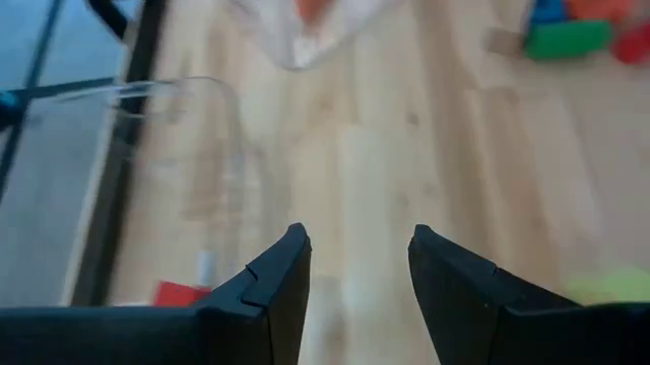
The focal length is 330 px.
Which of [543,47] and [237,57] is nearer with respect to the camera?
[543,47]

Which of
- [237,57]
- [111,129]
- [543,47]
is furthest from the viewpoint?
[237,57]

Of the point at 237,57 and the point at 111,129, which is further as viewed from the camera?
the point at 237,57

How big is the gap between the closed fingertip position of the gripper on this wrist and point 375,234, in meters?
0.187

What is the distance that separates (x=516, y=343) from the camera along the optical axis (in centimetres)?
5.4

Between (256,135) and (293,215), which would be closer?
(293,215)

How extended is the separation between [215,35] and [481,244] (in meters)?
0.379

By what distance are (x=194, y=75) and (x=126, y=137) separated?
0.104m

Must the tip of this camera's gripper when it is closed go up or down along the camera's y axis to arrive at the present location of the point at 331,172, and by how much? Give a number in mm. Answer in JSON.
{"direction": "up", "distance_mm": 31}

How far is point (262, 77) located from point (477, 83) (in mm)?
230

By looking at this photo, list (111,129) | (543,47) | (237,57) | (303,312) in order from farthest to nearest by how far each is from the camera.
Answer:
(237,57), (111,129), (543,47), (303,312)

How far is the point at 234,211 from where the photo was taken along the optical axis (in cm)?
31.9

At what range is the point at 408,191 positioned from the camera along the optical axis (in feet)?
0.989

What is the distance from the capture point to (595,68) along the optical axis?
0.317 meters

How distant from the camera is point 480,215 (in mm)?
285

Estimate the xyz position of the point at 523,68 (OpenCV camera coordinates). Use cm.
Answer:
(19.7, -11.8, 32.9)

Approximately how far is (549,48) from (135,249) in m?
0.447

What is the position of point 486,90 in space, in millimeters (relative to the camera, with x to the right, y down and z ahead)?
(158, -95, 326)

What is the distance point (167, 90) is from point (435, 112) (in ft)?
0.997

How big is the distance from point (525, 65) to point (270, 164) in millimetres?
276

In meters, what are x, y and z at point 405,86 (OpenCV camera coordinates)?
(0.080, -0.103, 0.341)

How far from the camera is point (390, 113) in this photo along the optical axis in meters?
0.332

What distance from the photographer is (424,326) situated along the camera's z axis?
0.856 feet

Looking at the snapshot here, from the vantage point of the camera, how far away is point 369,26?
1.231 ft

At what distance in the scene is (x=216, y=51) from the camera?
15.53 inches

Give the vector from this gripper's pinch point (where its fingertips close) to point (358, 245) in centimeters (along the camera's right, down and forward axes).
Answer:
(1.6, 3.4, 18.1)

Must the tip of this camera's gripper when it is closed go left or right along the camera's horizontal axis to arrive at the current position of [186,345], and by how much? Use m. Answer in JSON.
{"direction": "left", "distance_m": 0.026}
